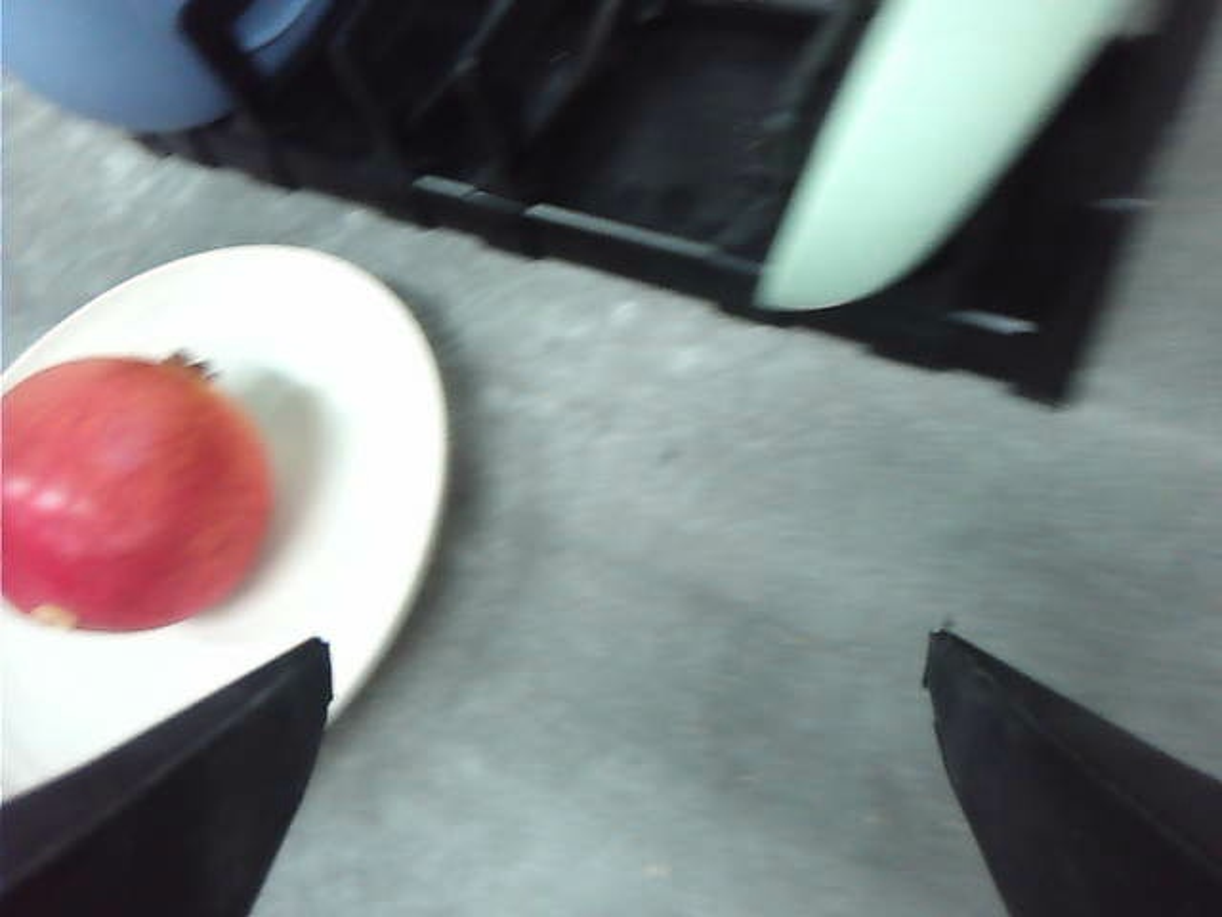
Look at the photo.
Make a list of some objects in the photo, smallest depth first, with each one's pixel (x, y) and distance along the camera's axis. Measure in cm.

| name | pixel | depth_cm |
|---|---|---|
| red pomegranate | [136, 493] | 22.7 |
| blue cup | [125, 63] | 29.0 |
| white plate | [340, 383] | 30.0 |
| black dish rack | [661, 142] | 30.6 |

